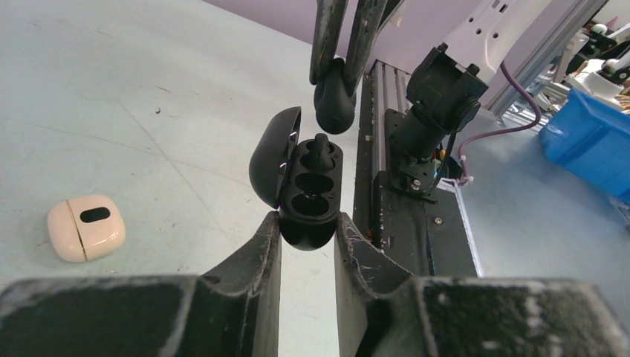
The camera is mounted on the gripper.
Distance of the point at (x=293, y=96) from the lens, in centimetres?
49.6cm
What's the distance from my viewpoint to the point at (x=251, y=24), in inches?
24.7in
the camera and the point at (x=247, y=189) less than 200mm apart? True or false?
false
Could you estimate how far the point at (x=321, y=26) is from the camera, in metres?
0.092m
